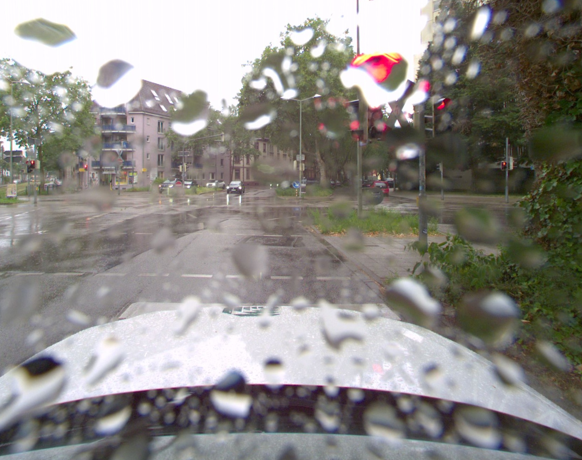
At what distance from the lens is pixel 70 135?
101 ft

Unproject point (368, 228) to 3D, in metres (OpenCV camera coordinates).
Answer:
(2.03, -0.09, 9.90)

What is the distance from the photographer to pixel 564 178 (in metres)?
39.6

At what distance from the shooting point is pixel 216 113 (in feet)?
180

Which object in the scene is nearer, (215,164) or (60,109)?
(60,109)

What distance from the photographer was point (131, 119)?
4875 cm

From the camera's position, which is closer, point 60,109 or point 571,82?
point 571,82

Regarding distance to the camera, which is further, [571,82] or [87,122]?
[87,122]

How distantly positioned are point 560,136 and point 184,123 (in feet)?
142

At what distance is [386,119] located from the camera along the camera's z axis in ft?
23.2

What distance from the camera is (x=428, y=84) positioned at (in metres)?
6.80

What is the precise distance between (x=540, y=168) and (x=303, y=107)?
1142 inches

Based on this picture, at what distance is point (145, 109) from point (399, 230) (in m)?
50.3

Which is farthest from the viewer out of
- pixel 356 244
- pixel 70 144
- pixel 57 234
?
pixel 70 144

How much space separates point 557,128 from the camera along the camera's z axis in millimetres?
26670

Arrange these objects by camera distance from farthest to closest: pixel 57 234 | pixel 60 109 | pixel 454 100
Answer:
pixel 60 109 > pixel 57 234 > pixel 454 100

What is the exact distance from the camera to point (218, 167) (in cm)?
6723

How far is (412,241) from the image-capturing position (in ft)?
12.7

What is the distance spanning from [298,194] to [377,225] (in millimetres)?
22428

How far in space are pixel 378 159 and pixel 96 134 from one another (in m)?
37.4

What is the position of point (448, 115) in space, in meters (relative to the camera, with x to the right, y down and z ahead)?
(3.06, -2.26, 6.98)

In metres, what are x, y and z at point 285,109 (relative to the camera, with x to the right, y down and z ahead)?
(-0.69, -11.75, 32.82)

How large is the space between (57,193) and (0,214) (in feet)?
81.9
